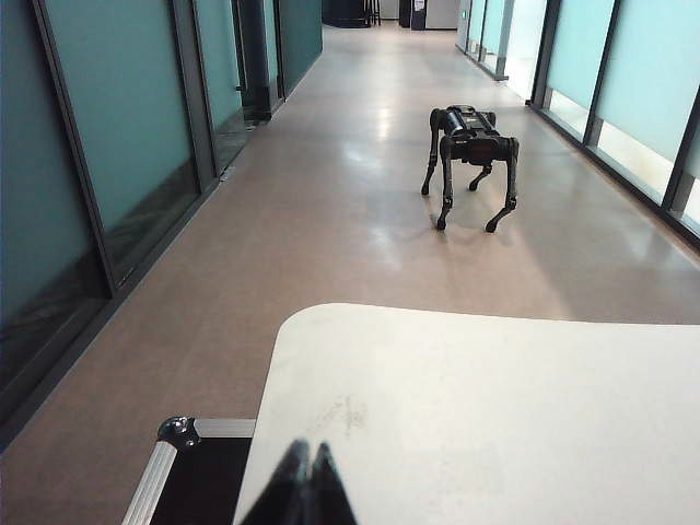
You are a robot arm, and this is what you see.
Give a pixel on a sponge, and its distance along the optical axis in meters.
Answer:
I can't spot any sponge.
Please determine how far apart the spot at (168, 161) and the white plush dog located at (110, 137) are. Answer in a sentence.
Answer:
I don't see the white plush dog anywhere in the frame.
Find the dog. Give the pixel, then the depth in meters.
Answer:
(474, 148), 2.12 m
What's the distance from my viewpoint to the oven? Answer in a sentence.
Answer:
This image doesn't seem to have an oven in it.
